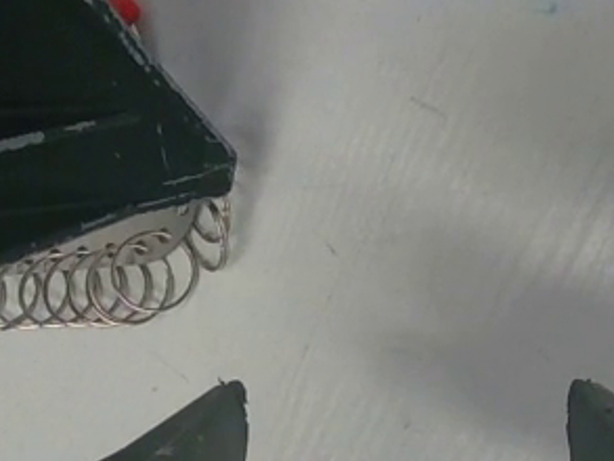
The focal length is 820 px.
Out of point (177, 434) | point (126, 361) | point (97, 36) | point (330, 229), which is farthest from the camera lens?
point (126, 361)

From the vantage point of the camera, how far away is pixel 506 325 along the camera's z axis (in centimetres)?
19.3

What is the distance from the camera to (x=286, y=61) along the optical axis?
22.1cm

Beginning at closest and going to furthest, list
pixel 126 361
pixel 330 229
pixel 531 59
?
pixel 531 59, pixel 330 229, pixel 126 361

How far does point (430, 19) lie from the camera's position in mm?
204

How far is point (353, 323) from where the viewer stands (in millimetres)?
211

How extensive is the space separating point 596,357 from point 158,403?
124mm

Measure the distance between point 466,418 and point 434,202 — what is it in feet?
0.178

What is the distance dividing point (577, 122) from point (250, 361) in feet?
0.347

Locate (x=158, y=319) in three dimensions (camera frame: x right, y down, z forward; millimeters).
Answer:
(-42, 26, 237)

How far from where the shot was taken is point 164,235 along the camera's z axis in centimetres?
23.6

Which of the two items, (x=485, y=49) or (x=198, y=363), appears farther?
(x=198, y=363)

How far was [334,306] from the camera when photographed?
21.3 centimetres

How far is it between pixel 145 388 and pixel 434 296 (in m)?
0.091

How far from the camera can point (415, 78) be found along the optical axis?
20.5cm

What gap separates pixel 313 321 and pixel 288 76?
0.212ft

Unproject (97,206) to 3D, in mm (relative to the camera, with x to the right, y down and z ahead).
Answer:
(-44, -5, 182)

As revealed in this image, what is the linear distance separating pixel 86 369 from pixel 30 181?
3.74 inches

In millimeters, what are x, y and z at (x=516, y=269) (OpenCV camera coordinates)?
(50, 9, 192)

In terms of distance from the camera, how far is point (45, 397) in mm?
255

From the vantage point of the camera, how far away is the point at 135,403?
0.789 feet

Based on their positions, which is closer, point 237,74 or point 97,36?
point 97,36

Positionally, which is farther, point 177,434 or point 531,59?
point 531,59
